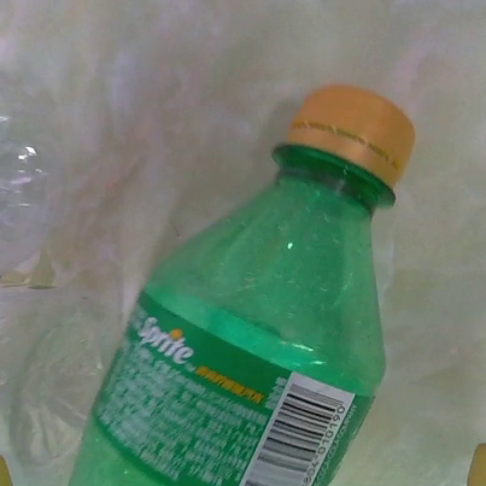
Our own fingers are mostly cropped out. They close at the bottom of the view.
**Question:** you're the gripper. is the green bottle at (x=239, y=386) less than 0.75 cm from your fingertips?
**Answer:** no

